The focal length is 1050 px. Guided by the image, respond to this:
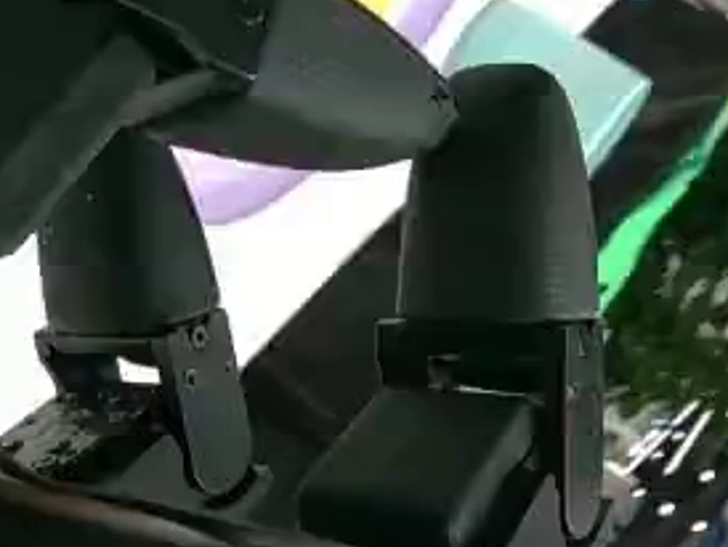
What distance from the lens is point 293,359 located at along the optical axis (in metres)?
0.974

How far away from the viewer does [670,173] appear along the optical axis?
1.147 meters

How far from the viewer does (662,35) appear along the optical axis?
4.148 feet

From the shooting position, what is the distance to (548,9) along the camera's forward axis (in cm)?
68.5

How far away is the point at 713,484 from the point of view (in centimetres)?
496.9

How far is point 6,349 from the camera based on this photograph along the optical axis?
1.255ft

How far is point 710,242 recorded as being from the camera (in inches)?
161.64

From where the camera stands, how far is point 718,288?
162.99 inches

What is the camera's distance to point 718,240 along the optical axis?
4093mm
